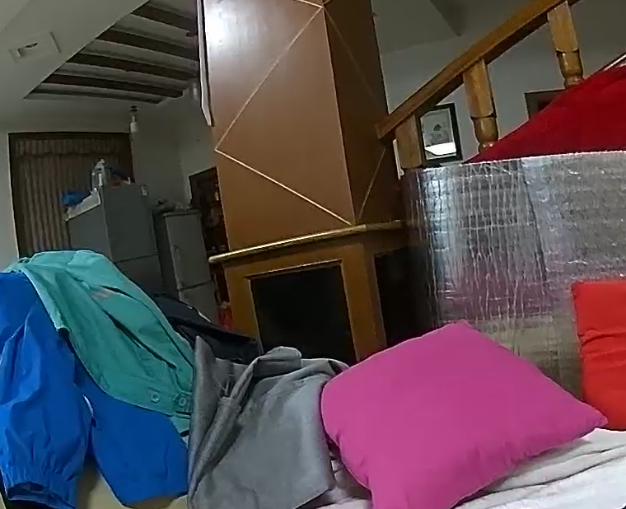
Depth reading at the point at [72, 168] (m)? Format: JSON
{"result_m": 4.87}
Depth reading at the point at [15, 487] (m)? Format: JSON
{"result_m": 0.52}
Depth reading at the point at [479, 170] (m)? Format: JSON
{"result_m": 1.23}
